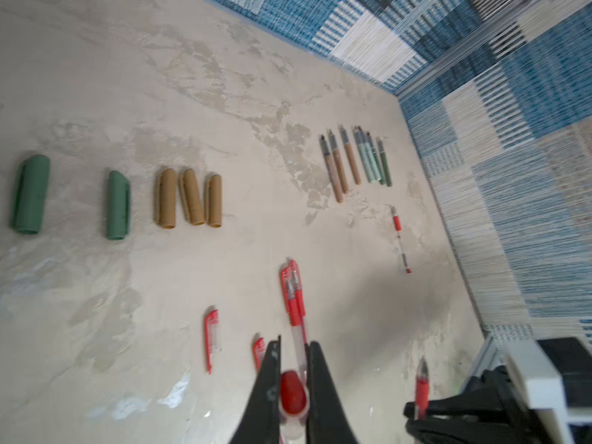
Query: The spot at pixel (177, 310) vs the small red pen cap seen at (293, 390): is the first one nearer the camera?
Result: no
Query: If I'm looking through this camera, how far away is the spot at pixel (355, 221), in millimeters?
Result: 454 mm.
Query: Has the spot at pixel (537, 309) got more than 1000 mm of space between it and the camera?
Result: no
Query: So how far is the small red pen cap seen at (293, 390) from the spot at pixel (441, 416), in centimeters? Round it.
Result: Best guess: 24 cm.
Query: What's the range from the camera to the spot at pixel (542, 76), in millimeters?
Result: Estimated at 592 mm.
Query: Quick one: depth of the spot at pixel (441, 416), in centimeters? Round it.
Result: Close to 24 cm.
